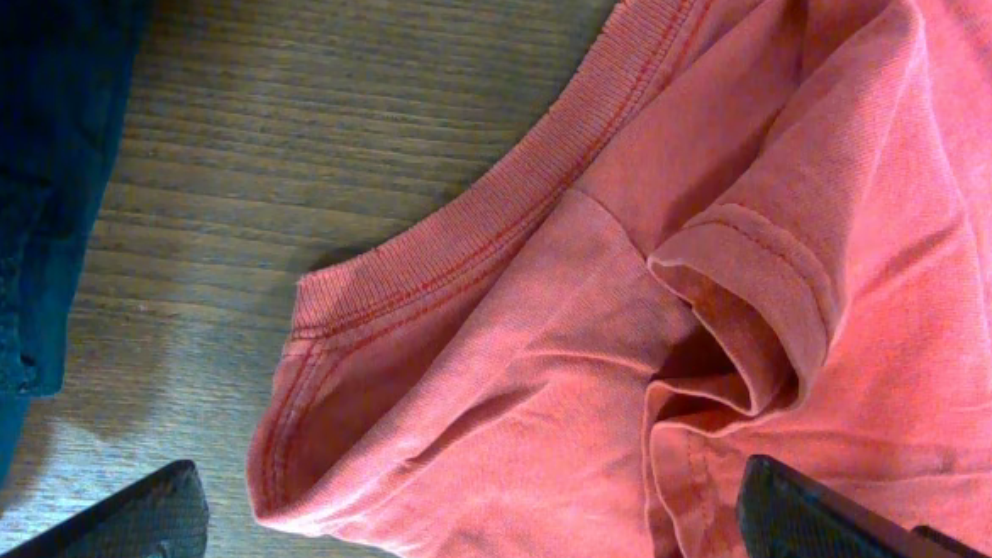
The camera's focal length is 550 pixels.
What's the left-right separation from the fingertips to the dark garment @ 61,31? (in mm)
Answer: left: 83 mm
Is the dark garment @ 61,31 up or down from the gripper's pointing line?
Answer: up
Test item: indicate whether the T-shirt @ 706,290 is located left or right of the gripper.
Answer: right
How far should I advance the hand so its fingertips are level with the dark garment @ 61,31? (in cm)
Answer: around 5.2 cm
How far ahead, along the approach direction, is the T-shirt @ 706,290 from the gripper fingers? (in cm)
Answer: around 4.9 cm
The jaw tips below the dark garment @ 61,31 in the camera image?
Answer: yes
